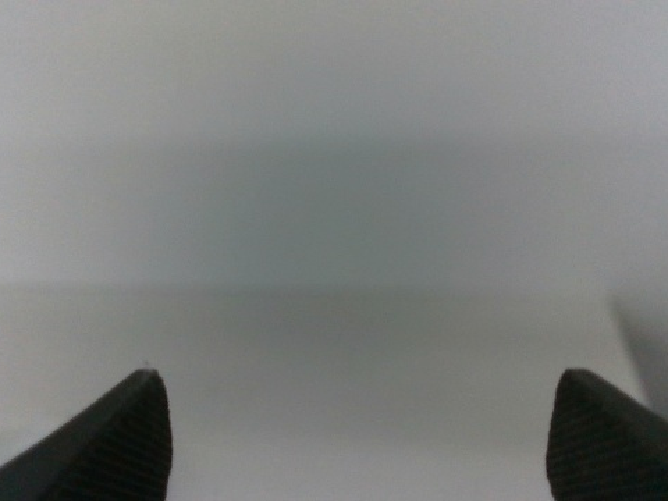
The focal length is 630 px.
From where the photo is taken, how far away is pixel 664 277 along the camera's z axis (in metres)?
0.65

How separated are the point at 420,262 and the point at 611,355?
0.646 ft

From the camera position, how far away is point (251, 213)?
2.089 feet

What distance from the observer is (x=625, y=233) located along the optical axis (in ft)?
2.04

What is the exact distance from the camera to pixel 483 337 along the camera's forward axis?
0.61 m

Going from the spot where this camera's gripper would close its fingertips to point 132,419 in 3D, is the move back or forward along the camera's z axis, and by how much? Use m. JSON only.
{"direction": "back", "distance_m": 0.020}

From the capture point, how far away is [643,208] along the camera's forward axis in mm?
604

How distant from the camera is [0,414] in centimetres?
55.9

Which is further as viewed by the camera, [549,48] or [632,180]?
[632,180]

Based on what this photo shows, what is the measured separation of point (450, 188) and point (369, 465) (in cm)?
26.8

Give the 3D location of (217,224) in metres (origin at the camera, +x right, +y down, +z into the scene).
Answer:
(-0.120, -0.027, 0.647)

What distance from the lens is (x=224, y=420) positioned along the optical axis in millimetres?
537

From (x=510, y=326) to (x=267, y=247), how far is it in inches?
10.10

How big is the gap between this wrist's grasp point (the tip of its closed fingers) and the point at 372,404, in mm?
437

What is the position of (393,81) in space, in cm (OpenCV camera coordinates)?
(5.2, -14.8, 55.3)

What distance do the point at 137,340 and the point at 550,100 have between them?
17.82 inches

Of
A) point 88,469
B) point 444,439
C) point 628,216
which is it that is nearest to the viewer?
point 88,469

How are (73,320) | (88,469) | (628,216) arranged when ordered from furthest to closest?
1. (73,320)
2. (628,216)
3. (88,469)

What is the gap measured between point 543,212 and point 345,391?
0.26 m

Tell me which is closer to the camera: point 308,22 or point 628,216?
point 308,22

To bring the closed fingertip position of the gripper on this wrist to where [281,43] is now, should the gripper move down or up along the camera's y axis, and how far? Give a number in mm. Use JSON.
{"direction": "up", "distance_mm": 210}

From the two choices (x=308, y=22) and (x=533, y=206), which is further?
(x=533, y=206)

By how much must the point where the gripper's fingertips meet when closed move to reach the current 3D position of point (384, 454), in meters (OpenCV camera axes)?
(0.036, 0.129, 0.380)

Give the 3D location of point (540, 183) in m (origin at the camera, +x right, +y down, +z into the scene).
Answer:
(0.194, -0.063, 0.597)

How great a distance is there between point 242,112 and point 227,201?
0.319 feet

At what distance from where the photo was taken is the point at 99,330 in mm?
647

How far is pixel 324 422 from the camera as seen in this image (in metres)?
0.53
